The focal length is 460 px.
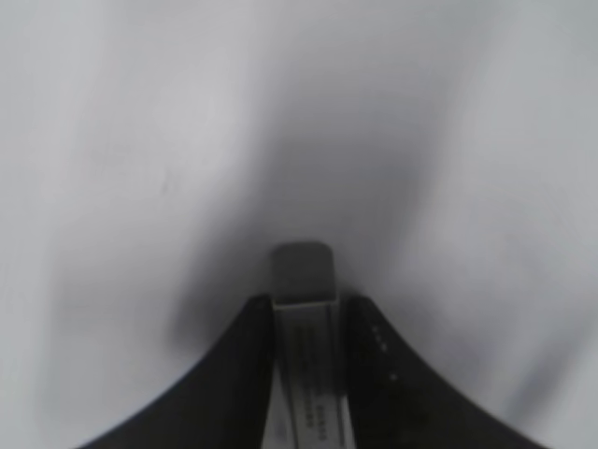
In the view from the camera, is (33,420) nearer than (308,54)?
No

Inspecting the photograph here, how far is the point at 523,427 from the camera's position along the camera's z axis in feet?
0.428

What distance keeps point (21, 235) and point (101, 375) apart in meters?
0.041

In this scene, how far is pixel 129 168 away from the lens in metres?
0.101

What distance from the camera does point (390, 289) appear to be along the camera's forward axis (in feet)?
0.374

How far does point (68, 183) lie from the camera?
102 mm

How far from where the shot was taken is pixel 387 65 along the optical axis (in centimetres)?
9.7

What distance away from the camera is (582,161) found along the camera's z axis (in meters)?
0.106

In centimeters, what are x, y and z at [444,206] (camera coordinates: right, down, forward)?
(3.4, 0.0, 10.8)

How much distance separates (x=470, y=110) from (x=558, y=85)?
0.019 meters

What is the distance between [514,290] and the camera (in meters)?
0.116

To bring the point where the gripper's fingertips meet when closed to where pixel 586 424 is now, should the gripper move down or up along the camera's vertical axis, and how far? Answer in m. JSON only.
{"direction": "down", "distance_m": 0.030}

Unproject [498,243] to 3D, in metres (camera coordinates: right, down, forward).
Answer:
(0.048, 0.009, 0.112)

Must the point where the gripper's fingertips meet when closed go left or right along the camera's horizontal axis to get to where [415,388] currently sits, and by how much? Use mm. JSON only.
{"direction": "right", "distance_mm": 17}

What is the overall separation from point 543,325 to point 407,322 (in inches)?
1.40

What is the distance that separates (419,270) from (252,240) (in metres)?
0.041

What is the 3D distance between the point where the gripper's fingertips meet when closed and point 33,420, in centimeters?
7.6

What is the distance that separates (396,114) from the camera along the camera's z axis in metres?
0.100

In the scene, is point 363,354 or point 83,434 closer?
point 363,354

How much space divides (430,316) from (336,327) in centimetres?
2.6

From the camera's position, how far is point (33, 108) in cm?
9.6

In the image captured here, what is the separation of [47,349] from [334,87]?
94 millimetres

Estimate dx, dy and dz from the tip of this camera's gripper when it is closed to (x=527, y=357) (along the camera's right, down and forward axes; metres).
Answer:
(0.058, 0.008, 0.002)

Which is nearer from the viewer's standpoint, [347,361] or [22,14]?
[22,14]

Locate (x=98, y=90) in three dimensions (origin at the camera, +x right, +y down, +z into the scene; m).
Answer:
(-0.041, -0.024, 0.096)
